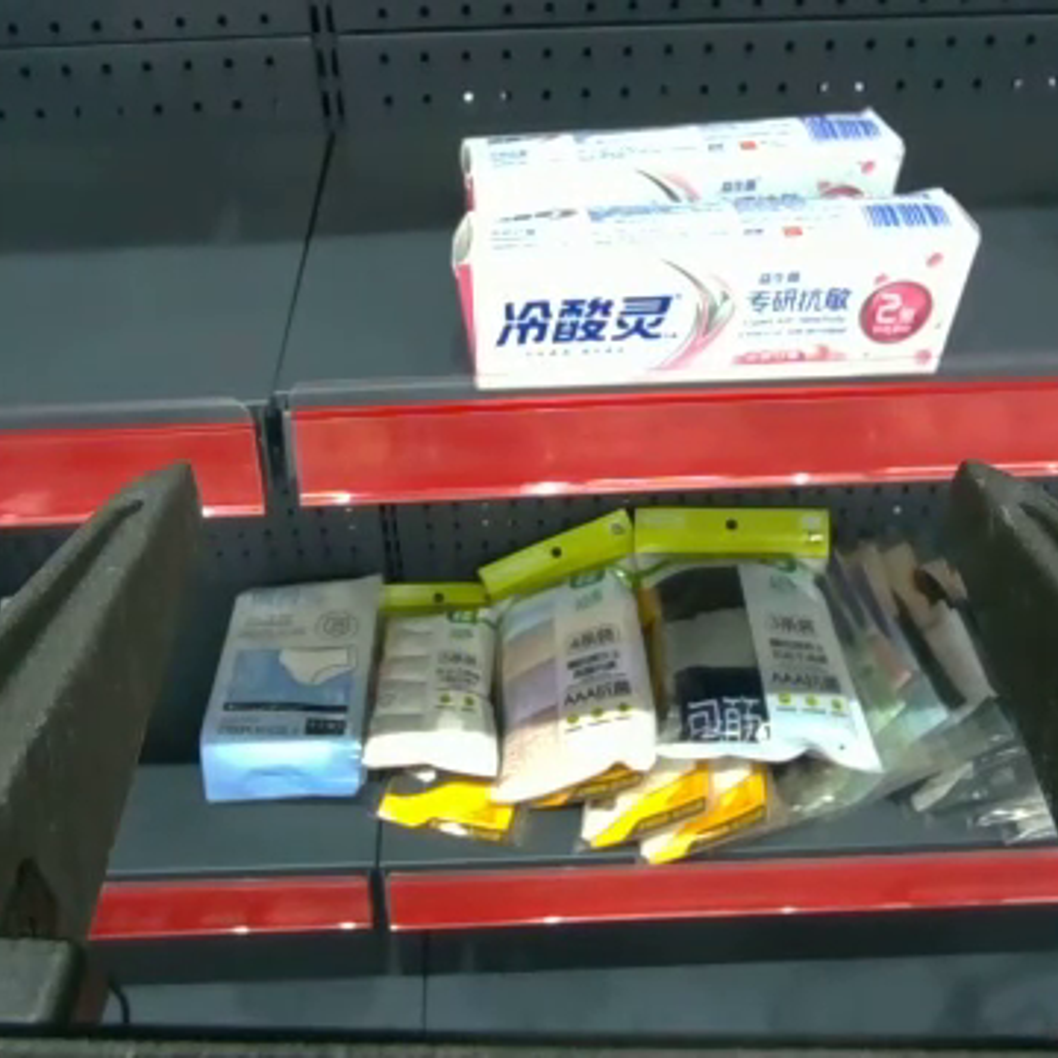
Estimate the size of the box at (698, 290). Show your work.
Actual size ~ 18.3 cm
Edges: (461, 299), (966, 281)
Size in the image = sqrt((966 - 461)**2 + (299 - 281)**2) = 505 px
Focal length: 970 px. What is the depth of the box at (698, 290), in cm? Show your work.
Distance = focal length * actual size / size in the image = 970 * 18.3 / 505 = 35.2 cm
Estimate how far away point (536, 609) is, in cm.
79.2
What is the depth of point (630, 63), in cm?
58.2
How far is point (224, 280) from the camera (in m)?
0.460
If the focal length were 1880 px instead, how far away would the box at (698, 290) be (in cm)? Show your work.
Distance = focal length * actual size / size in the image = 1880 * 18.3 / 505 = 68.1 cm
